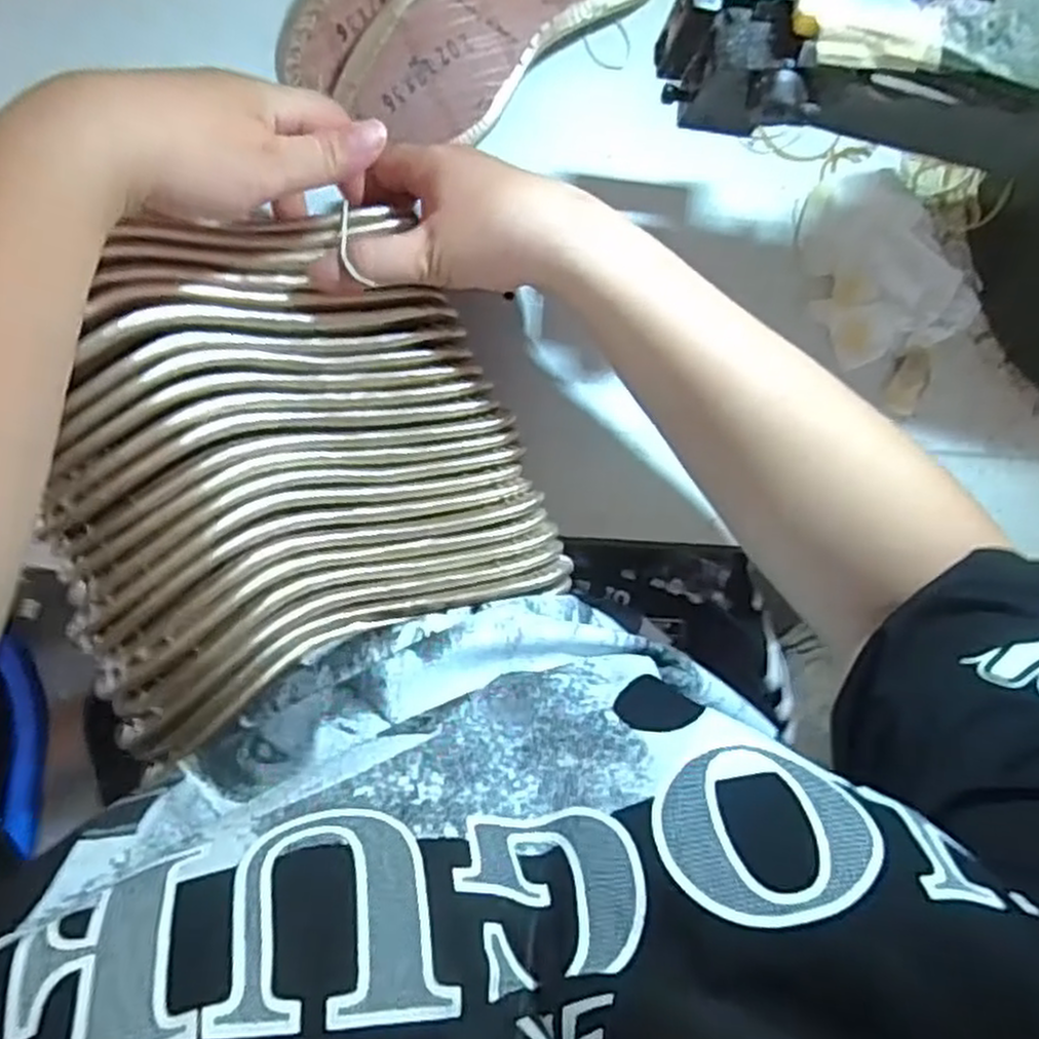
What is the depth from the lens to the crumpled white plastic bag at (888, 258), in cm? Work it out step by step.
Edges: (840, 178), (924, 348)
Real span across the view ≈ 11.2 cm
Span in the image = √((924 − 840)² + (348 − 178)²) = 190 px
Focal length ≈ 810 px
Depth = focal length × real span / span in the image = 810 × 11.2 / 190 = 47.7 cm
